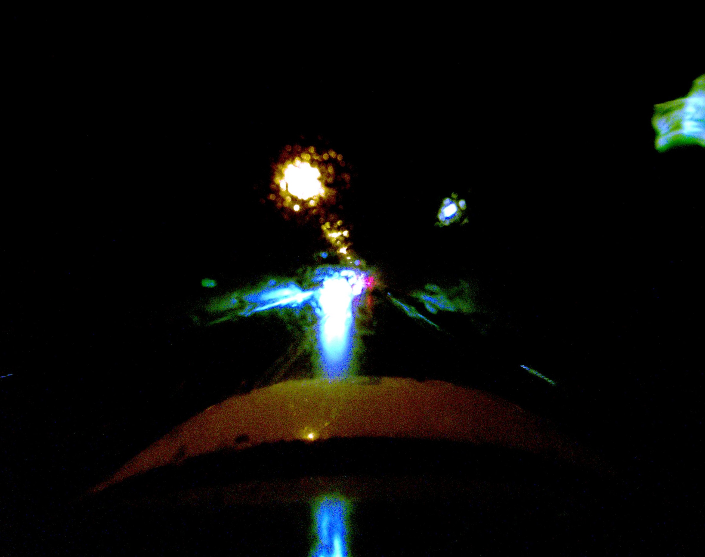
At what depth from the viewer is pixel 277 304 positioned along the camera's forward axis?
15892 millimetres

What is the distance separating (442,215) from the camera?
9295 mm

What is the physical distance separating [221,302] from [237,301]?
1600 mm

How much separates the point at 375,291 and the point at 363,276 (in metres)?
1.89

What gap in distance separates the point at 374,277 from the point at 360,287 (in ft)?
5.83

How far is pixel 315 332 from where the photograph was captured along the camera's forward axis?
7516mm

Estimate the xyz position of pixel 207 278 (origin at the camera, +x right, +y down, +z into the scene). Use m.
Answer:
(-6.54, 0.05, 11.52)

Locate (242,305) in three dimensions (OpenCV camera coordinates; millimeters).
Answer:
(-6191, 1513, 14160)

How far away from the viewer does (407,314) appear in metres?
10.6

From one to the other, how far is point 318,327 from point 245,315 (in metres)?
4.72

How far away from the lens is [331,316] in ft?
35.1

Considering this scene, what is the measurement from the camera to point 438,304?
1231cm

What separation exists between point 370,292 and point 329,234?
29.3 feet

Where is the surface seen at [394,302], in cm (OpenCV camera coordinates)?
(230, 152, 1627)

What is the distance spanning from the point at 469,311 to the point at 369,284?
17784mm

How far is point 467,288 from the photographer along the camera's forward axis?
9.39m

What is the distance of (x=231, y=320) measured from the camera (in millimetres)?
9968

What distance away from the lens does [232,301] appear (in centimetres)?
1326
